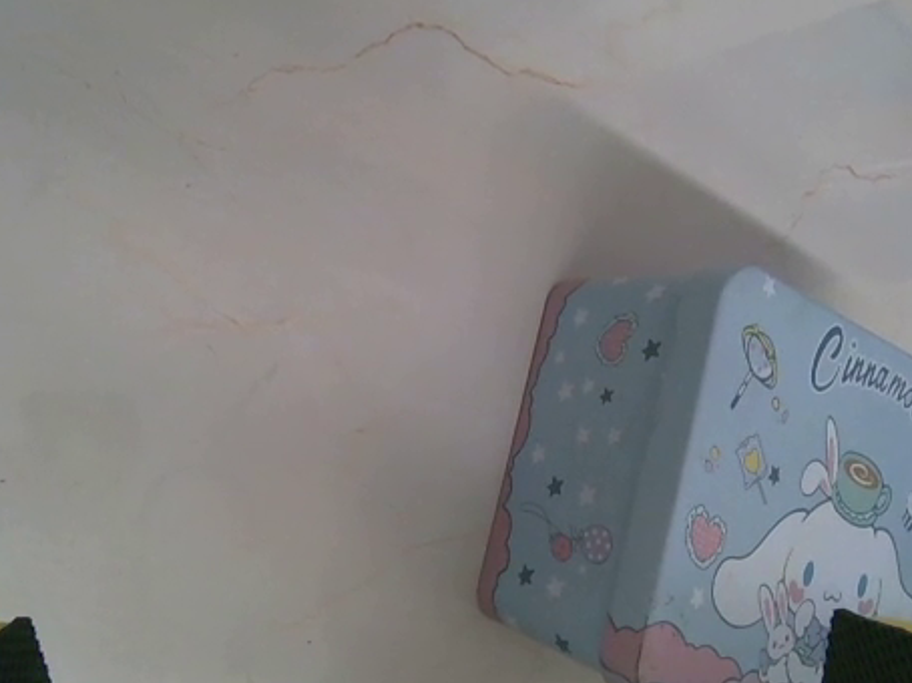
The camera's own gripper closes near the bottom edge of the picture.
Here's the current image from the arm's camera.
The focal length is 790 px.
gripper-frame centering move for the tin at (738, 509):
9 centimeters to the right / 6 centimeters down.
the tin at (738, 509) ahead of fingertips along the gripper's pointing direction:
12 centimeters.
